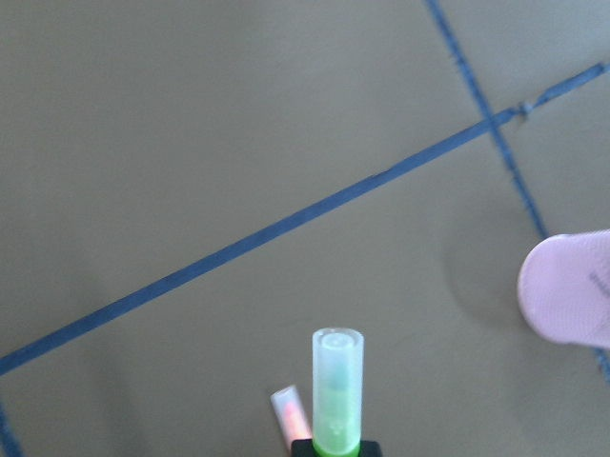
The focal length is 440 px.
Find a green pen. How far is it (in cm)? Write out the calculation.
Position in the image: (337, 347)
Edge pixels: (313, 392), (361, 392)
Span in pixels = 361 - 313 = 48 px
Real span ≈ 1.6 cm
Distance = focal length · real span / span in pixels = 440 · 1.6 / 48 = 14.7 cm
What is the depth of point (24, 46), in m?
0.308
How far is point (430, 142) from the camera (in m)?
0.349
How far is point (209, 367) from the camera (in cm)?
30.4
